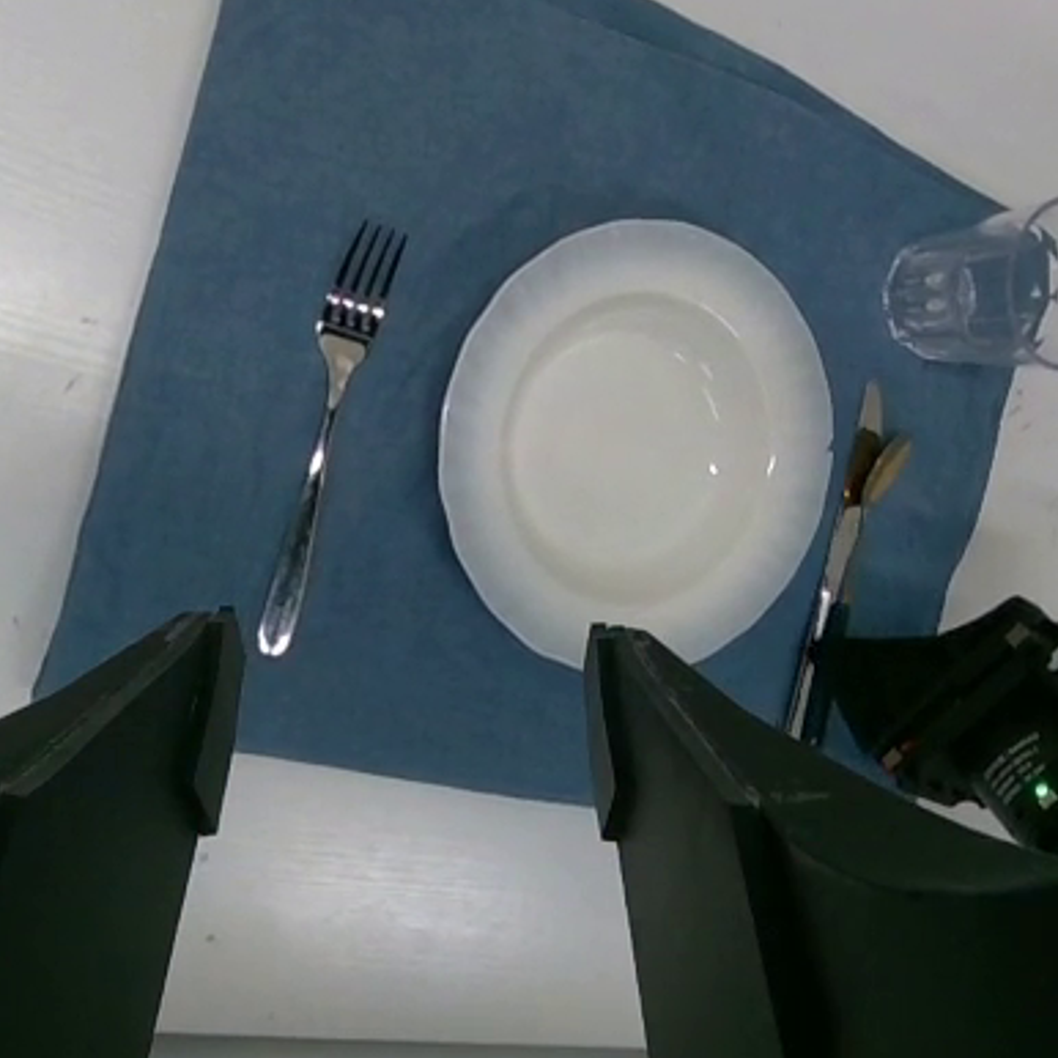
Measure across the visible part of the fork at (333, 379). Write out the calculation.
Actual size ~ 18.9 cm
Edge pixels: (257, 647), (377, 225)
Size in pixels = sqrt((377 - 257)**2 + (647 - 225)**2) = 439 px
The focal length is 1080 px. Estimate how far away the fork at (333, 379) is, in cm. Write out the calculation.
Distance = focal length * actual size / size in pixels = 1080 * 18.9 / 439 = 46.5 cm
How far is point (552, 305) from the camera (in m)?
0.474
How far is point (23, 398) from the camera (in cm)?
42.5
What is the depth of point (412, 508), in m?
0.490
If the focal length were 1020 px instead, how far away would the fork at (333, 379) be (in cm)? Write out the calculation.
Distance = focal length * actual size / size in pixels = 1020 * 18.9 / 439 = 43.9 cm
